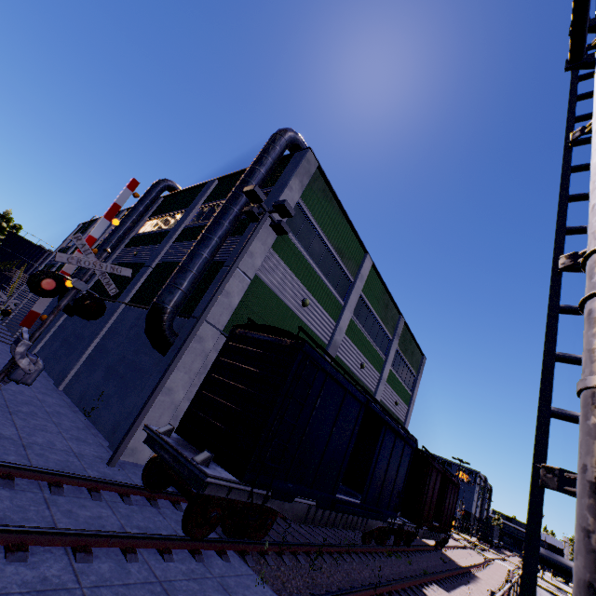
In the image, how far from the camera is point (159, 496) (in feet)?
24.9

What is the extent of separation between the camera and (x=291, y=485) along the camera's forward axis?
7.62 meters

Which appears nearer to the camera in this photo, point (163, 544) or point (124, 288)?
point (163, 544)

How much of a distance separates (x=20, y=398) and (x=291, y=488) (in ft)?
32.4

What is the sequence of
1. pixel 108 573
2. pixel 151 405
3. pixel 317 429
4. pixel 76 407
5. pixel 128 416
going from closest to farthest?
pixel 108 573 < pixel 317 429 < pixel 151 405 < pixel 128 416 < pixel 76 407

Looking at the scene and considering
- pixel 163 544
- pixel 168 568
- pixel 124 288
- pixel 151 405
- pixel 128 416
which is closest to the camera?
pixel 168 568

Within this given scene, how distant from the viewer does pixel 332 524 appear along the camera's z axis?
9.68m

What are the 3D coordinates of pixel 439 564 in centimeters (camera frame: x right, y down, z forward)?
(846, 1600, 1788)

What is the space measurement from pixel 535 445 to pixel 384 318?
2155cm

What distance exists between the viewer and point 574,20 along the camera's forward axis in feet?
11.1

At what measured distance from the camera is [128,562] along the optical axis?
15.7 feet

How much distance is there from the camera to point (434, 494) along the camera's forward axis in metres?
18.3

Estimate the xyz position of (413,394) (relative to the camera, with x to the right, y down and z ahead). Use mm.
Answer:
(11168, 9359, 28938)

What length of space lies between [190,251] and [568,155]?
1117 cm

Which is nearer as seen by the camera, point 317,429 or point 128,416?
point 317,429

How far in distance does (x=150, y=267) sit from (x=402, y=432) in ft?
51.5

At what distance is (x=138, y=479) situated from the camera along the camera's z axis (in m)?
8.29

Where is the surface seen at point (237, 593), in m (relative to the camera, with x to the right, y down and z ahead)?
(-1.10, 5.31, 5.36)

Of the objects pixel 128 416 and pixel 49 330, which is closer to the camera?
pixel 128 416

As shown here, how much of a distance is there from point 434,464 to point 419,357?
1371 cm

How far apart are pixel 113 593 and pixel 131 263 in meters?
19.2

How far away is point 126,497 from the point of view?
6777 millimetres

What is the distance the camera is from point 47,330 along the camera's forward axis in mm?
20547
